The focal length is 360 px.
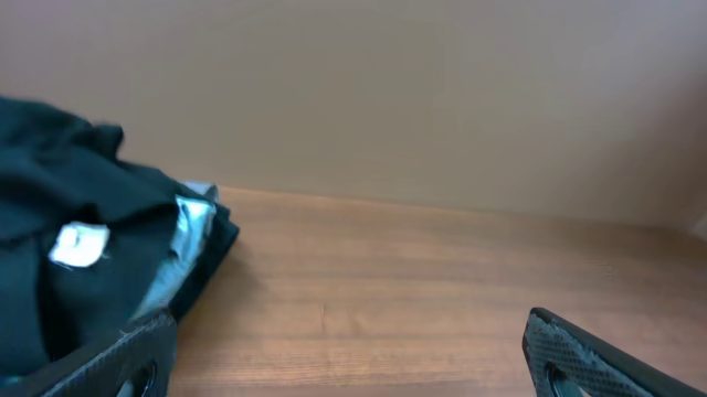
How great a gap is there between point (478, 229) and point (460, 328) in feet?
0.920

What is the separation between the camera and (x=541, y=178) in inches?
28.73

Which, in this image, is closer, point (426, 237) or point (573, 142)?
point (426, 237)

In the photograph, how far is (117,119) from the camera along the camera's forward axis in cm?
53.8

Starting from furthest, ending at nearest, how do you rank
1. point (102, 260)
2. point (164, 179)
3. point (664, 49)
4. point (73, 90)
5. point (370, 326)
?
point (664, 49)
point (73, 90)
point (370, 326)
point (164, 179)
point (102, 260)

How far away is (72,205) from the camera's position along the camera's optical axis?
24.5 cm

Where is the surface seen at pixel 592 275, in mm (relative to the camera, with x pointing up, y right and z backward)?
(-127, 398, -595)

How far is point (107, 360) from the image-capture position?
2.69 inches

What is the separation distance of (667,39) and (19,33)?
3.278 feet

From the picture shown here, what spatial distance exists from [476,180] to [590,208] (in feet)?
1.008

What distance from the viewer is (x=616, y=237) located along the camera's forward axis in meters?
0.755

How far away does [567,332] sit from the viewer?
78 millimetres

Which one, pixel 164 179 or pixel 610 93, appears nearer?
pixel 164 179

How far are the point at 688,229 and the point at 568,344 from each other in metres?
1.122

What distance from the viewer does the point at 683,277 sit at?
2.143 feet

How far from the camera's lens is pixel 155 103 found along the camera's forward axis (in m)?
0.536

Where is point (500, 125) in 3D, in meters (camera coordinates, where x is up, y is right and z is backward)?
(0.136, 0.267, -0.654)

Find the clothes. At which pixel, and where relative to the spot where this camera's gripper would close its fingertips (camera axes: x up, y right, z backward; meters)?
(90, 254), offset (-0.003, -0.178, -0.145)
